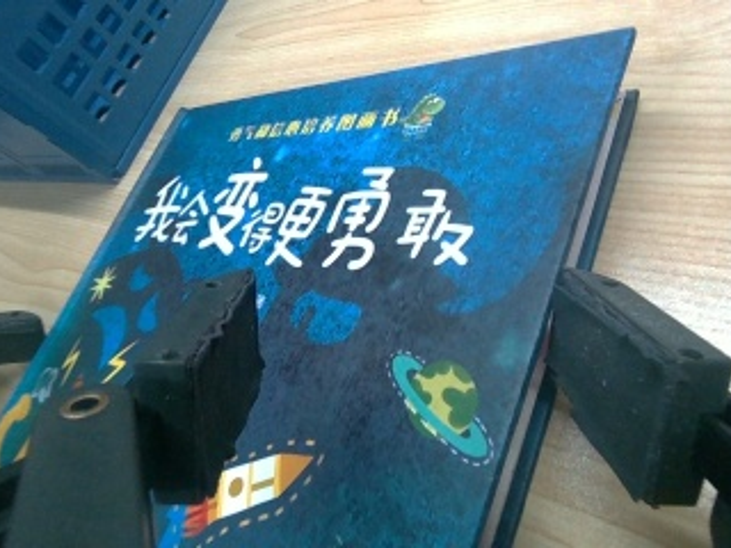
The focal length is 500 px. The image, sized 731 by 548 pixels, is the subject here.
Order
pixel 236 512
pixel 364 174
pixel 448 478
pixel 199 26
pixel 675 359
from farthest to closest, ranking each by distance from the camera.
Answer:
pixel 199 26 → pixel 364 174 → pixel 236 512 → pixel 448 478 → pixel 675 359

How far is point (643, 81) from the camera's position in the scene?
143 millimetres

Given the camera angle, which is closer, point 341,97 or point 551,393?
point 551,393

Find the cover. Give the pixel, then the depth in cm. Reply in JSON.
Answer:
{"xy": [359, 186], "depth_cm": 15.9}

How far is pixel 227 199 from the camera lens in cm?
19.5

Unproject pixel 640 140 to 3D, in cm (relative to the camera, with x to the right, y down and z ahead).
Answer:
(7.5, -3.6, 13.4)

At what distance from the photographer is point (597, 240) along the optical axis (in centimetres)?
12.1

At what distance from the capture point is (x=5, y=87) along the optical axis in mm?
228

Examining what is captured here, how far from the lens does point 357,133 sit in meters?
0.173

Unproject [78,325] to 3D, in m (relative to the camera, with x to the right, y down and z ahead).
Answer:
(-0.121, 0.022, 0.208)

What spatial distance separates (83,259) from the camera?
0.848 ft

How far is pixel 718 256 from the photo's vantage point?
0.370 feet

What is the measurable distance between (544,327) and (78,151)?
26.2 centimetres

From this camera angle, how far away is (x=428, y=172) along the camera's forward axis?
139 millimetres

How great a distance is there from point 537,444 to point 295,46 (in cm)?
21.8

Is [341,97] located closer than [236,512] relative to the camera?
No

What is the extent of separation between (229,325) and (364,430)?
0.123 ft

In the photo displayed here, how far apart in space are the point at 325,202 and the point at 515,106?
0.066 m
